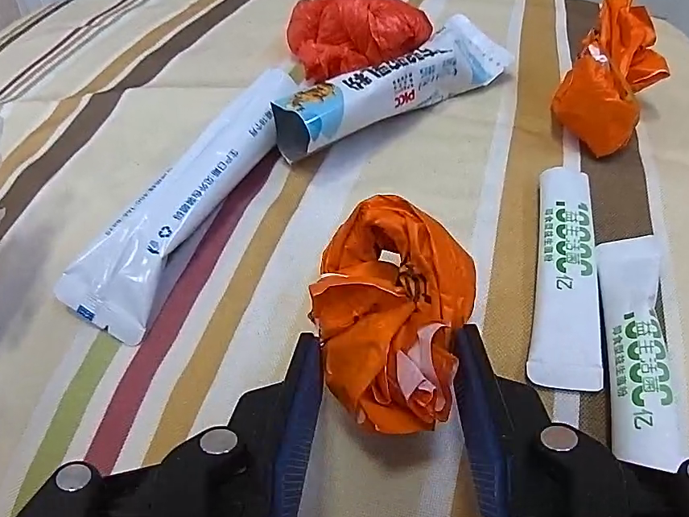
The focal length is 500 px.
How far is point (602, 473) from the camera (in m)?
0.065
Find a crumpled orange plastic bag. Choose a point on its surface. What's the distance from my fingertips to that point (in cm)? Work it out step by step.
Where the fingertips would meet: at (390, 361), depth: about 12.9 cm
Crumpled orange plastic bag: at (392, 320), depth: about 10.8 cm
Forward = object depth - fingertip depth = 10.8 - 12.9 = -2.1 cm
Right of the fingertips: about 0.0 cm
Down from the fingertips: about -1.6 cm
Distance = sqrt(forward^2 + right^2 + down^2) = sqrt((-2.1)^2 + 0.0^2 + (-1.6)^2) = 2.6 cm
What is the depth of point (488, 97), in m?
0.239
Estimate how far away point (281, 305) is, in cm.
15.8
